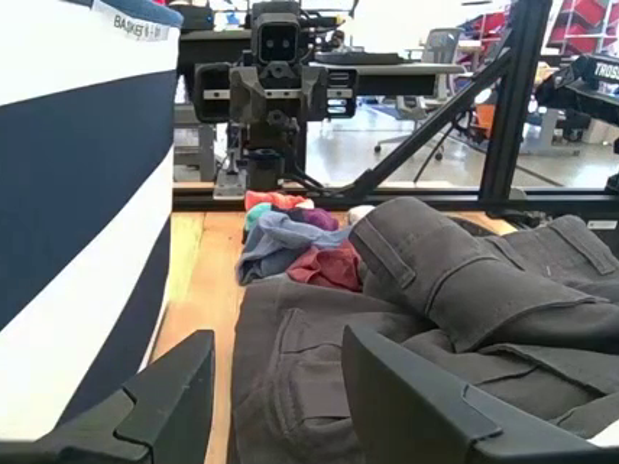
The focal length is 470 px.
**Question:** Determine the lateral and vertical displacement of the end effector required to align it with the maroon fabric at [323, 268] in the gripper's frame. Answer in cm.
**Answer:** right by 5.7, down by 8.4

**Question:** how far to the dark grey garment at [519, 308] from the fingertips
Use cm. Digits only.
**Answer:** 21.7

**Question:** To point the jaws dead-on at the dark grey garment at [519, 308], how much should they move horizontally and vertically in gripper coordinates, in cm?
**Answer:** right by 14.8, down by 6.0

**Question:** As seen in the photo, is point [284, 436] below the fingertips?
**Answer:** yes

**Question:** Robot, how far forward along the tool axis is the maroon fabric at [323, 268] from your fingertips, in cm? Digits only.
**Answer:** 28.0

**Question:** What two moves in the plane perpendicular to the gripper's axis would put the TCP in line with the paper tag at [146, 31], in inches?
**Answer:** left by 2.6, up by 3.5

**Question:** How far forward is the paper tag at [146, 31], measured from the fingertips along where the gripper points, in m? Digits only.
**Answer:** 0.197

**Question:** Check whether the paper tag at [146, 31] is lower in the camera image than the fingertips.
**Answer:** no

